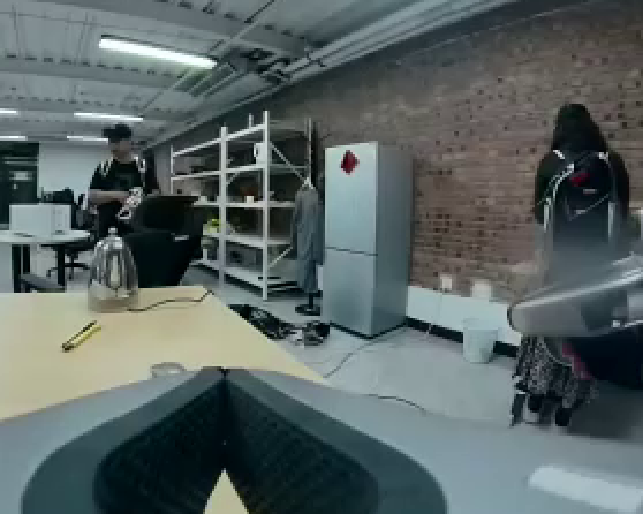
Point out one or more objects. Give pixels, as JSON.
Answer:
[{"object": "mouse", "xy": [169, 369]}]

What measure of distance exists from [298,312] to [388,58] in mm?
2539

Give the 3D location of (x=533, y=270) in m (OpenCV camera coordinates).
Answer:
(1.334, 0.112, 2.173)

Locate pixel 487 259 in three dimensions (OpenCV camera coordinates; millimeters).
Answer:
(1271, 38, 2708)

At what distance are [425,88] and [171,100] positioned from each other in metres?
3.804

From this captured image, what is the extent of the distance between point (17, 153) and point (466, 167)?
6024 mm

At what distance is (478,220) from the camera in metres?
2.721

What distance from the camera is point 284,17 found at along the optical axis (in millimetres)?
2934

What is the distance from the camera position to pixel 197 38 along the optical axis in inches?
123.55

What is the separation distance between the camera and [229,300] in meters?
3.598

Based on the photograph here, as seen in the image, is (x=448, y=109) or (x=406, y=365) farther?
(x=448, y=109)

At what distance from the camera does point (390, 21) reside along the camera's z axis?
2.534 m

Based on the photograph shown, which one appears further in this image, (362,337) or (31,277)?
(362,337)

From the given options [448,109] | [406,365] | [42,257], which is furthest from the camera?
[42,257]

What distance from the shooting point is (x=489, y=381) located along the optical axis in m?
2.236

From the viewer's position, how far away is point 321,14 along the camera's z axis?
2.944 metres

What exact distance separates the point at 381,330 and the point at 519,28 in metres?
2.538

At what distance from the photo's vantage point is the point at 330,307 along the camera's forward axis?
3.041 m
